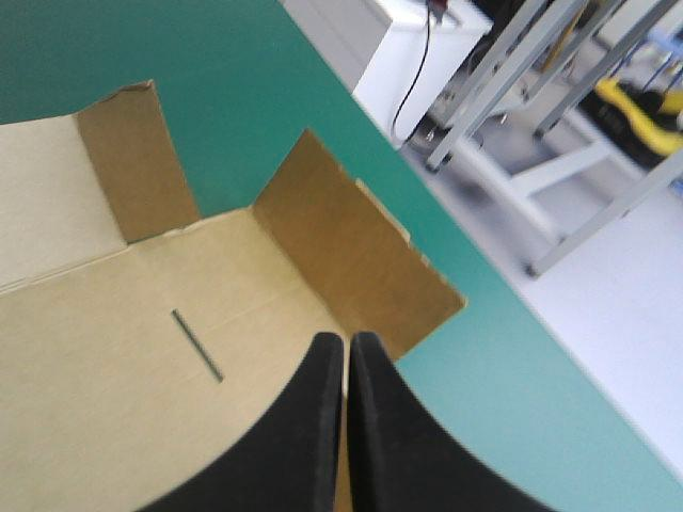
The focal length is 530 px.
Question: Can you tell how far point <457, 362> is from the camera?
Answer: ~44.6cm.

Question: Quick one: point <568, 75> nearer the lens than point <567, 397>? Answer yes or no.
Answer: No.

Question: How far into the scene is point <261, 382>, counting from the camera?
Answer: ~35.7cm.

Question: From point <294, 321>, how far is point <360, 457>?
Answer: ~31.5cm.

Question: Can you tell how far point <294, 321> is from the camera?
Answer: ~39.7cm.

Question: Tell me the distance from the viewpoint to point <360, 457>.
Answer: ~8.6cm.

